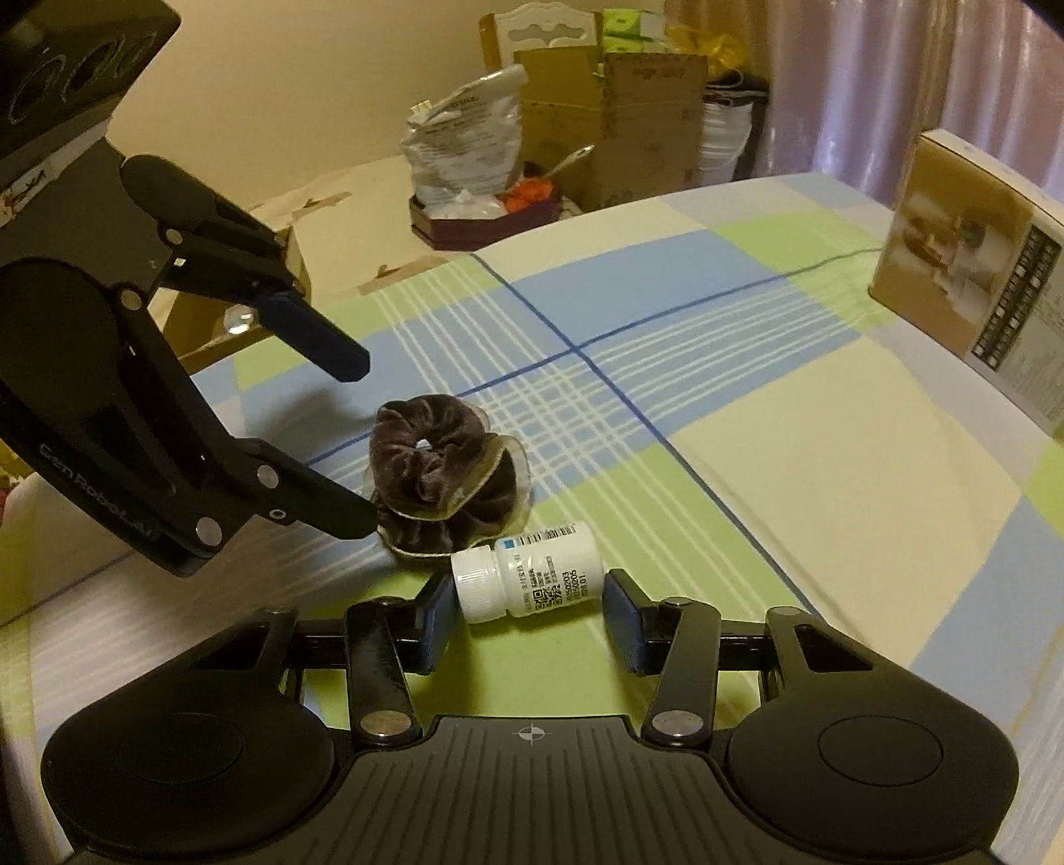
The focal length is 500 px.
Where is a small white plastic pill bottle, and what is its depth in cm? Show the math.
Position in the image: (523, 575)
Endpoints: (519, 535), (538, 611)
Size in pixels = sqrt((538 - 519)**2 + (611 - 535)**2) = 78 px
Physical size ~ 2.3 cm
Distance from the camera = focal length * physical size / size in pixels = 500 * 2.3 / 78 = 14.7 cm
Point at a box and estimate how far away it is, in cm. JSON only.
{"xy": [637, 109], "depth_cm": 84.1}
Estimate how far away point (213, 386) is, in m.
0.232
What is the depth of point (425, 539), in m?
0.154
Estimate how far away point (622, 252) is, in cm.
29.3
